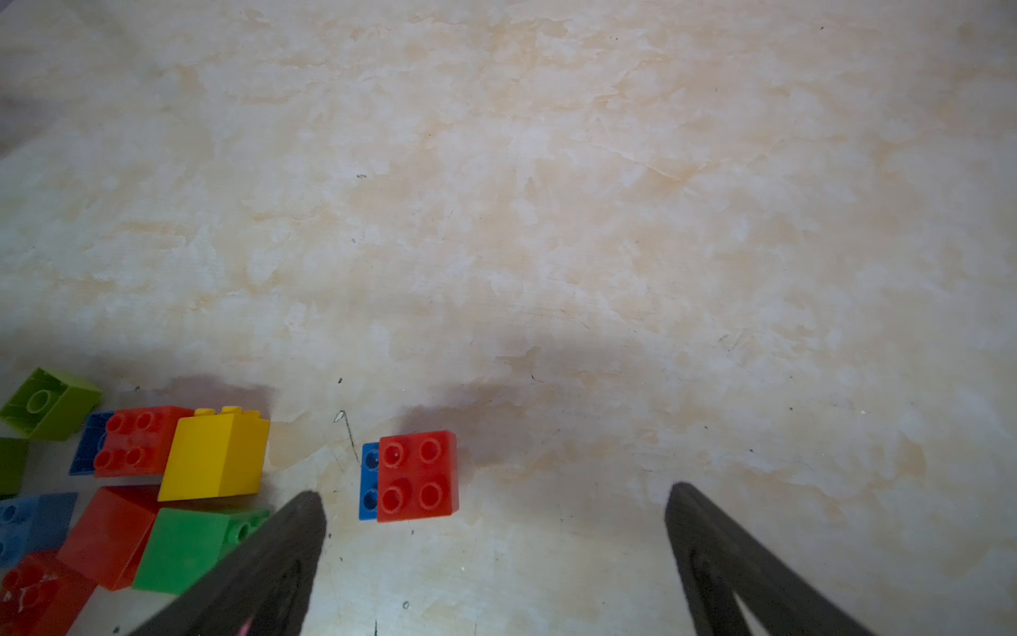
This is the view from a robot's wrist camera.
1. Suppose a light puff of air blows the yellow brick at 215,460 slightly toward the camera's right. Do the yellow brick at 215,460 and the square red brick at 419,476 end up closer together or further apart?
closer together
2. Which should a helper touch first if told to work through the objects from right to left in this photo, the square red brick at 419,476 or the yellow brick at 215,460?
the square red brick
